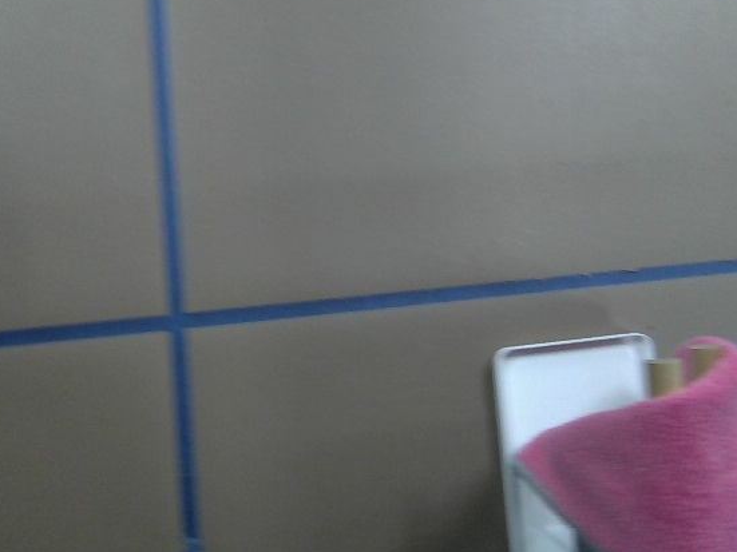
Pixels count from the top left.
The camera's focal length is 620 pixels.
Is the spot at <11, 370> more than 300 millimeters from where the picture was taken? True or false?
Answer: true
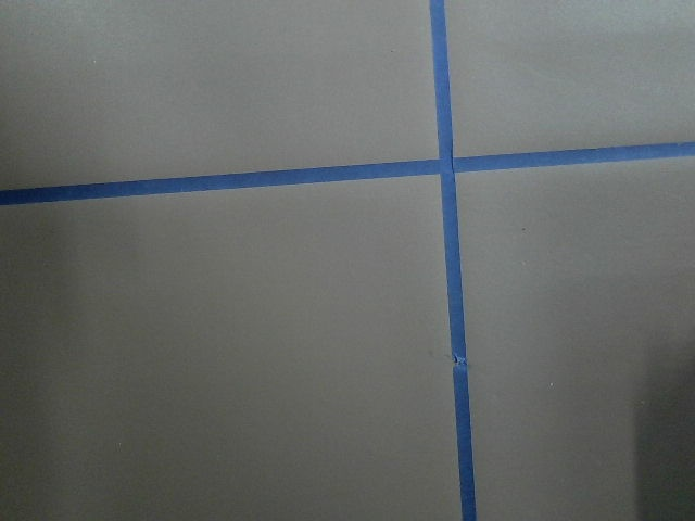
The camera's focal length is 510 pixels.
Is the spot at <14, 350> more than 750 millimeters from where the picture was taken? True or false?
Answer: false
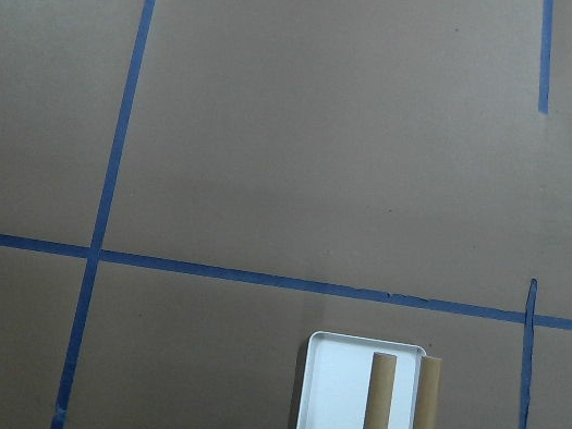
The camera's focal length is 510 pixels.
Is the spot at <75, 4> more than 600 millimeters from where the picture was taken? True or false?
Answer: false
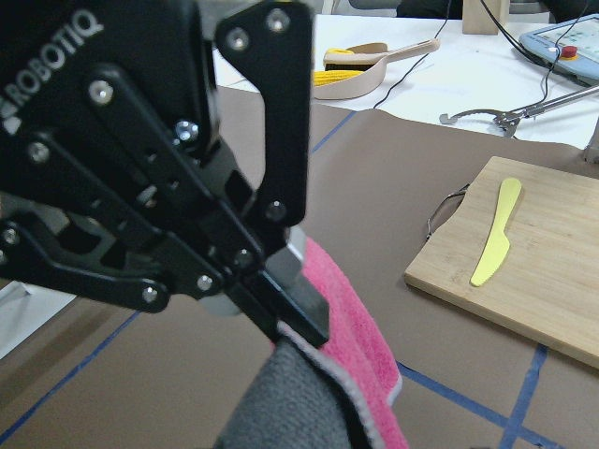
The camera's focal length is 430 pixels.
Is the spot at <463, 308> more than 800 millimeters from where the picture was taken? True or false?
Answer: false
